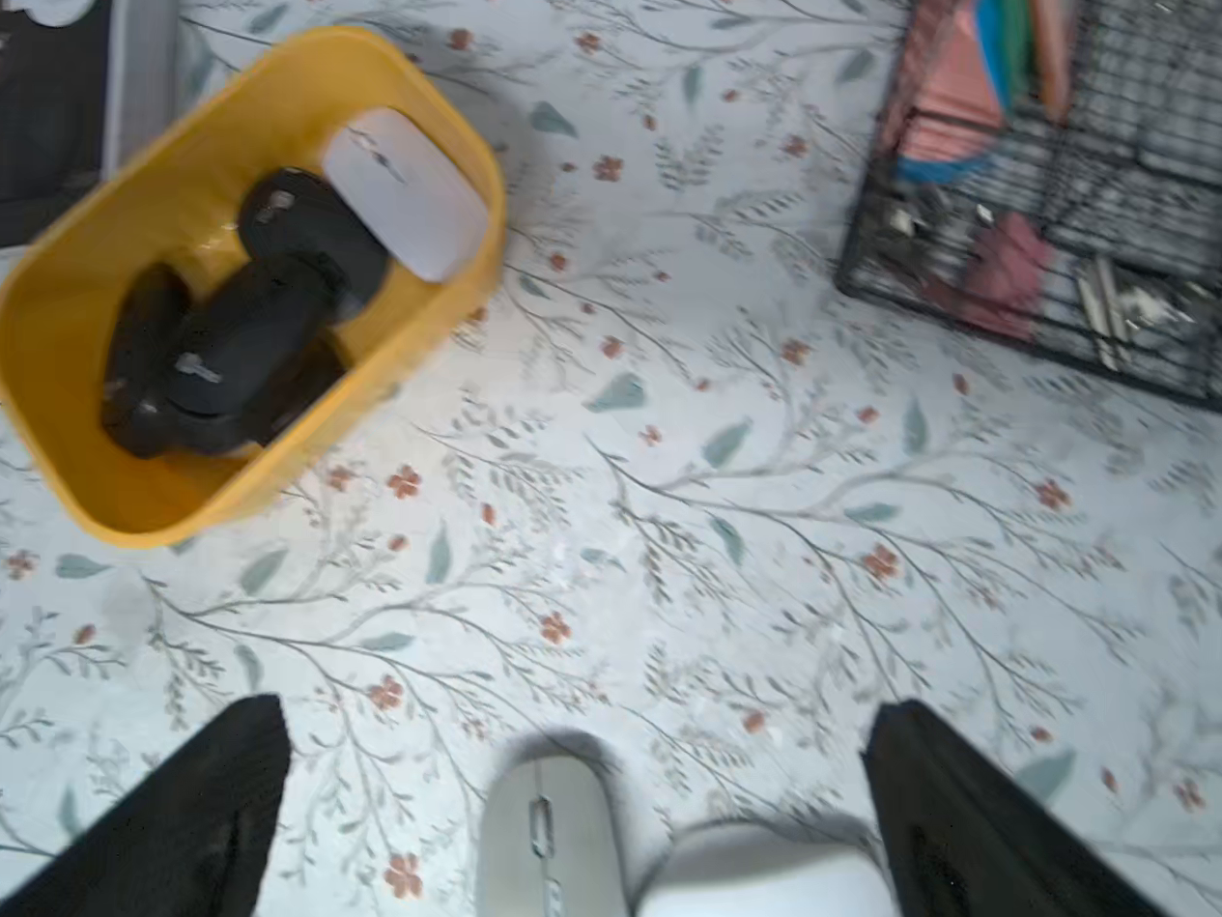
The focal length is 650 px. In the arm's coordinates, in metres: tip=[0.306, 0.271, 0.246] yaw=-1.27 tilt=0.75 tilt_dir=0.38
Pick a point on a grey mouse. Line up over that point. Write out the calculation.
Grey mouse: at (545, 846)
Where the gripper would land: (625, 615)
Gap right in the image ≈ -0.036 m
Gap up in the image ≈ -0.089 m
Image right, in the arm's axes = (cos(yaw), sin(yaw)) = (cos(-1.27), sin(-1.27)) = (0.296, -0.955)
Image up, in the arm's axes = (-sin(yaw), cos(yaw)) = (0.955, 0.296)
Move = gap right * image right + gap up * image up = -0.036 * (0.296, -0.955) + (-0.089) * (0.955, 0.296) = (-0.096, 0.008) m
Goal = tip + move = (0.306, 0.271) + (-0.096, 0.008) = (0.210, 0.279) m
Length of the move = sqrt((-0.096)^2 + 0.008^2) = 0.096 m
Lined up to begin with (within 0.02 m)? 0.096 >= 0.02, so no
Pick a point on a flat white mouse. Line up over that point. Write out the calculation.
Flat white mouse: at (409, 191)
Where the gripper would land: (625, 615)
Gap right in the image ≈ -0.119 m
Gap up in the image ≈ 0.208 m
Image right, in the arm's axes = (cos(yaw), sin(yaw)) = (cos(-1.27), sin(-1.27)) = (0.296, -0.955)
Image up, in the arm's axes = (-sin(yaw), cos(yaw)) = (0.955, 0.296)
Move = gap right * image right + gap up * image up = -0.119 * (0.296, -0.955) + 0.208 * (0.955, 0.296) = (0.163, 0.175) m
Goal = tip + move = (0.306, 0.271) + (0.163, 0.175) = (0.469, 0.446) m
Length of the move = sqrt(0.163^2 + 0.175^2) = 0.239 m
Lined up to begin with (within 0.02 m)? 0.239 >= 0.02, so no
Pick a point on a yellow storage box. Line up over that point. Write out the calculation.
Yellow storage box: at (36, 387)
Where the gripper would land: (625, 615)
Gap right in the image ≈ -0.290 m
Gap up in the image ≈ 0.097 m
Image right, in the arm's axes = (cos(yaw), sin(yaw)) = (cos(-1.27), sin(-1.27)) = (0.296, -0.955)
Image up, in the arm's axes = (-sin(yaw), cos(yaw)) = (0.955, 0.296)
Move = gap right * image right + gap up * image up = -0.290 * (0.296, -0.955) + 0.097 * (0.955, 0.296) = (0.007, 0.306) m
Goal = tip + move = (0.306, 0.271) + (0.007, 0.306) = (0.313, 0.577) m
Length of the move = sqrt(0.007^2 + 0.306^2) = 0.306 m
Lined up to begin with (within 0.02 m)? 0.306 >= 0.02, so no
